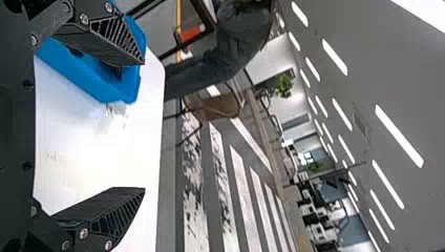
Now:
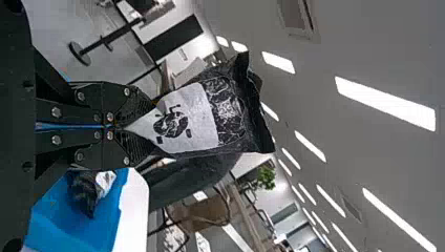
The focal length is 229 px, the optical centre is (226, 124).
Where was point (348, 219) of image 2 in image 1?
[354, 133]
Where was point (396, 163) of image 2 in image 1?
[418, 83]
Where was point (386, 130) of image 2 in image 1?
[422, 46]
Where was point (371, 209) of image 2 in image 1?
[378, 126]
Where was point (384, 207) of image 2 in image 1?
[391, 125]
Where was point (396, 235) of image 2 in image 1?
[392, 150]
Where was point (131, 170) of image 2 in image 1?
[150, 52]
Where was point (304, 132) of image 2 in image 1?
[332, 43]
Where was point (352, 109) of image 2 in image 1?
[391, 18]
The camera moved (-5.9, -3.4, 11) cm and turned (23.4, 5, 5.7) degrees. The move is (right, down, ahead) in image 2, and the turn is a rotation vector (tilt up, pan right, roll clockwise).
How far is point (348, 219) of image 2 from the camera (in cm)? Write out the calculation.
Match in image 1: (354, 133)
Lens distortion: small
With the camera's turn undone = (354, 133) rotated by (-23.4, -5, -5.7) degrees = (344, 218)
Shift in x = 344 - 348 = -4 px, too small to triangulate
Estimated depth ~ 626.2 cm
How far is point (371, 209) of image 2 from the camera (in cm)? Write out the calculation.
Match in image 1: (378, 126)
Lens distortion: small
With the camera's turn undone = (378, 126) rotated by (-23.4, -5, -5.7) degrees = (365, 207)
Shift in x = 365 - 371 = -6 px, too small to triangulate
Estimated depth ~ 450.4 cm
